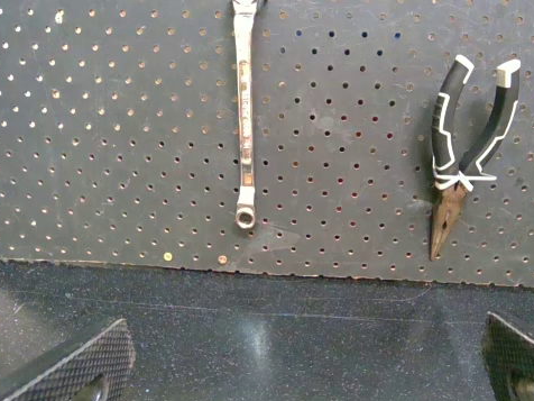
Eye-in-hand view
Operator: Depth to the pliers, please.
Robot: Depth: 28.5 centimetres.
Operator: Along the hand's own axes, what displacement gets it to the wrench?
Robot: 5.9 centimetres to the left, 7.7 centimetres up and 24.0 centimetres forward in the hand's frame.
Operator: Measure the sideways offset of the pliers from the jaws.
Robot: Best guess: 11.0 centimetres to the right.
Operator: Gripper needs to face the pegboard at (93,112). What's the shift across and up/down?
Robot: About 19.3 centimetres to the left and 0.4 centimetres up.
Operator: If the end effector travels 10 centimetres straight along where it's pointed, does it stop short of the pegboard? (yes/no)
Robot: yes
